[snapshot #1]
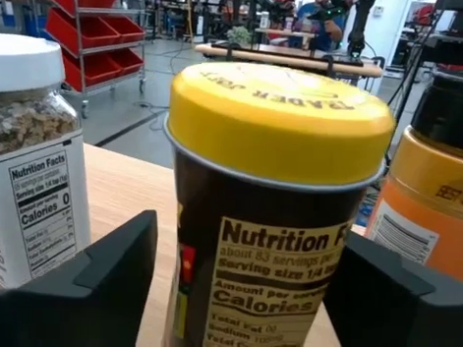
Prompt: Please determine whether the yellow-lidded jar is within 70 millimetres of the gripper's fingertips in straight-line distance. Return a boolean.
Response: True

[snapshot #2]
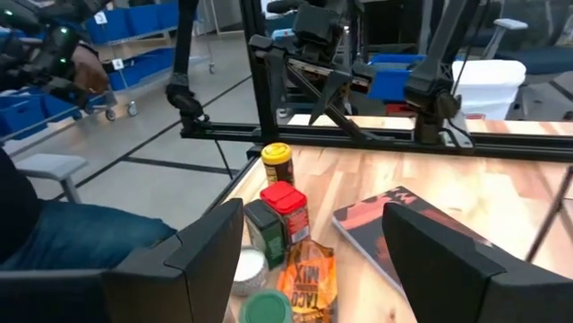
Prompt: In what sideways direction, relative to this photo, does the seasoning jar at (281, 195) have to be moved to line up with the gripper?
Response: Right

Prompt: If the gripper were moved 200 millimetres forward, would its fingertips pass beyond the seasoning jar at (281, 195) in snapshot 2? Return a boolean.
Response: False

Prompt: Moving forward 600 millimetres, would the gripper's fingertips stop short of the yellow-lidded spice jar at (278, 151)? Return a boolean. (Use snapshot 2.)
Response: False

